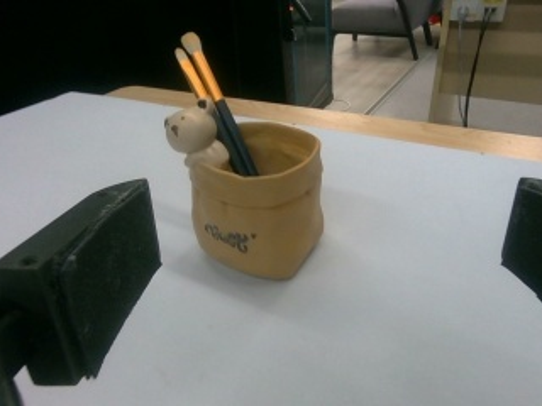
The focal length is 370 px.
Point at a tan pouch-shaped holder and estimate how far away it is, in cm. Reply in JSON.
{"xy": [258, 224], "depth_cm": 20.3}
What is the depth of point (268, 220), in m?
0.202
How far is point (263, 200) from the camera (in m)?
0.194
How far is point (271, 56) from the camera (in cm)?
150.1
